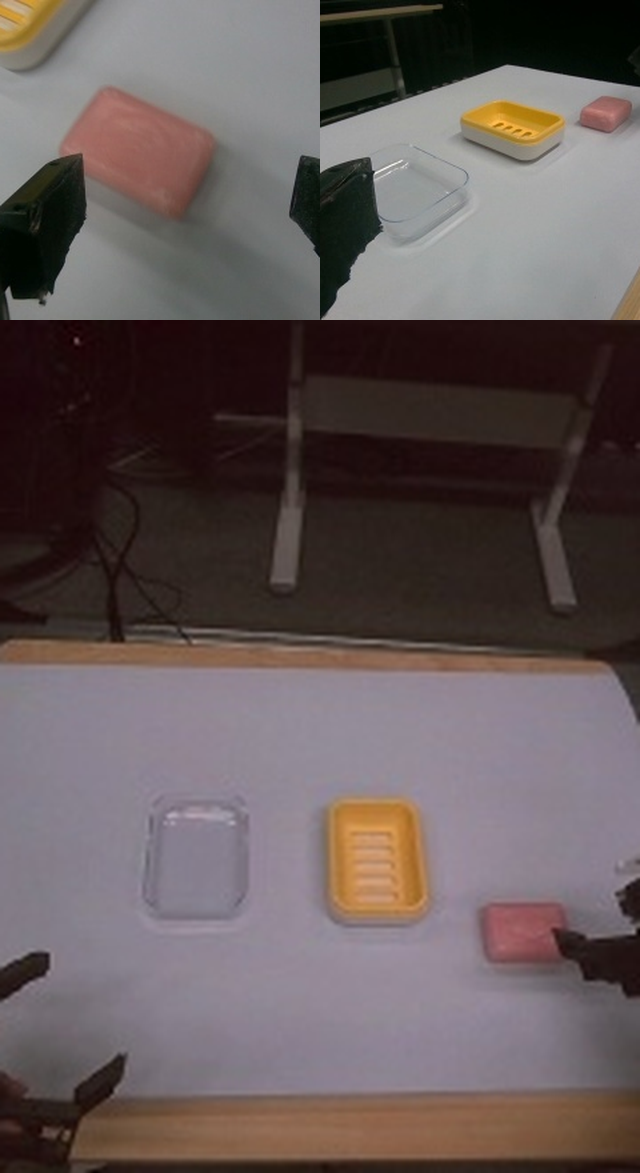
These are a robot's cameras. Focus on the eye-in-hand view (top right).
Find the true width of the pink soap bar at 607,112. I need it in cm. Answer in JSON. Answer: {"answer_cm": 6.9}
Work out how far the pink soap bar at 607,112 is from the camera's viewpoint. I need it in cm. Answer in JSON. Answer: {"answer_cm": 41.6}
